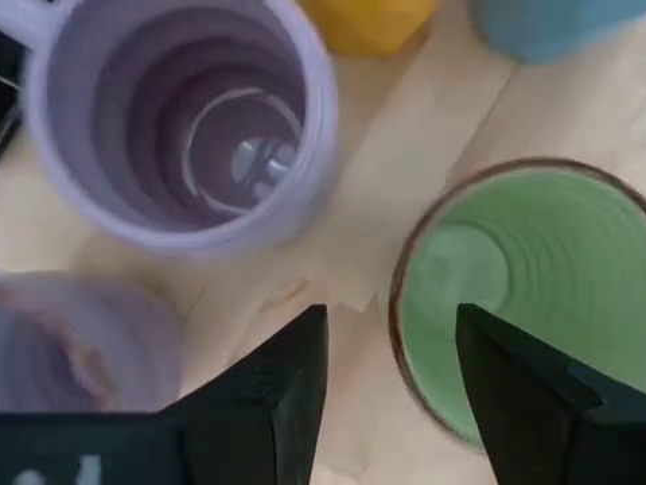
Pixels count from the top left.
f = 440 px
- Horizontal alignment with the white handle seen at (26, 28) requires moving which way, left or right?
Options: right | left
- left
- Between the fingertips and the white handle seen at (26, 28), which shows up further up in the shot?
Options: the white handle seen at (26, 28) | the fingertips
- the white handle seen at (26, 28)
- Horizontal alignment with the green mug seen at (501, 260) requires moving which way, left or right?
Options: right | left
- right
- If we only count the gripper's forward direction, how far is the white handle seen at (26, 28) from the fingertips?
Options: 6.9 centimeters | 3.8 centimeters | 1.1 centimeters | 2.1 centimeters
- 3.8 centimeters
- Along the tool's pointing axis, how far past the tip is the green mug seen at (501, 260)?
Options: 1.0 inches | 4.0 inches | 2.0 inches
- 4.0 inches
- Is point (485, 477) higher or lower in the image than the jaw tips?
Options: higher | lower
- lower
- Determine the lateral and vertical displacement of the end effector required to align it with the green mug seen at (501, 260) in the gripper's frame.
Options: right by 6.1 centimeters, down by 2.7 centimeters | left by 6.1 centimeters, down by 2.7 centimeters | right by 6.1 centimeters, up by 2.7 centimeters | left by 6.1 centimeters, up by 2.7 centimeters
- right by 6.1 centimeters, down by 2.7 centimeters
